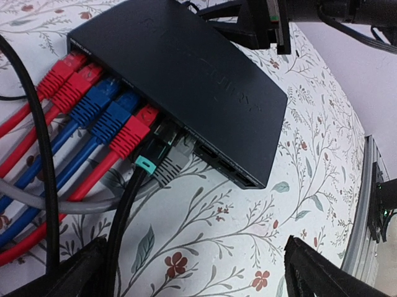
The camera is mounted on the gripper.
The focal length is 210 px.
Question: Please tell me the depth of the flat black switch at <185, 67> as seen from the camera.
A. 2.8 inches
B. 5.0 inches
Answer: B.

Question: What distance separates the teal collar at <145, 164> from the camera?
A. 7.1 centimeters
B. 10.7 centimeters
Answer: B.

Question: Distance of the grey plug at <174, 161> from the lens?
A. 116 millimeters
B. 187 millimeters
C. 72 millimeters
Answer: A.

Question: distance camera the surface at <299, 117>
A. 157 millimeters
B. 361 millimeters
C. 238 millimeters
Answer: C.

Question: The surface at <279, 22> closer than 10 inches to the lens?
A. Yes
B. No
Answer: A.

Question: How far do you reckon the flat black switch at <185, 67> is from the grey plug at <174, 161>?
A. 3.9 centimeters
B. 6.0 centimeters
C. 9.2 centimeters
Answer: B.

